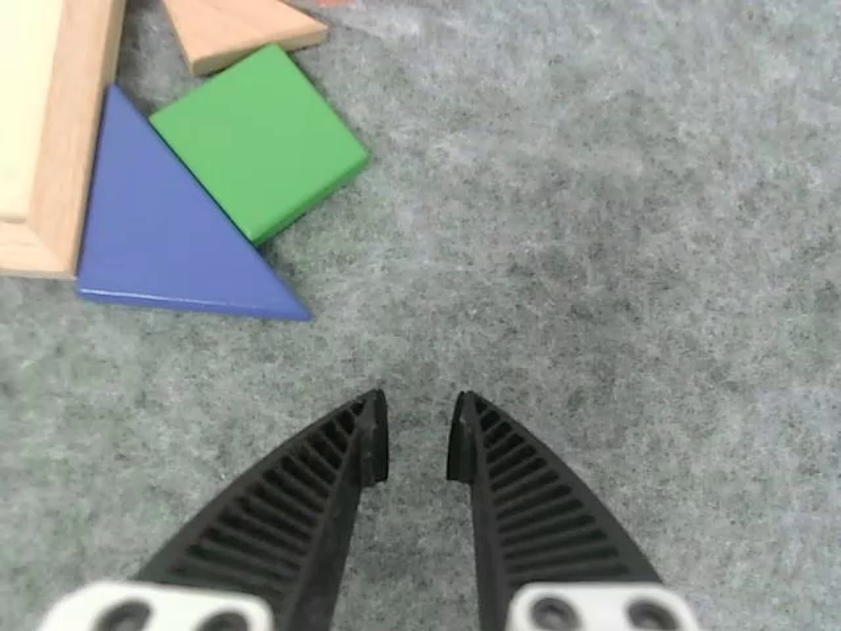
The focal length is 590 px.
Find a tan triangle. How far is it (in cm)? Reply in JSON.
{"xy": [237, 29], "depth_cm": 14.1}
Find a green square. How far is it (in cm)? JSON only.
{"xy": [256, 137], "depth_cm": 13.7}
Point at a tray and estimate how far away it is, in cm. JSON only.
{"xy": [82, 117], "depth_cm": 13.2}
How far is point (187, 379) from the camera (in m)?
0.136
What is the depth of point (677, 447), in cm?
16.2
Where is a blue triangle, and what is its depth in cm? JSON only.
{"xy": [164, 237], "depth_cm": 12.8}
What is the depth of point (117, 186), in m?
0.128
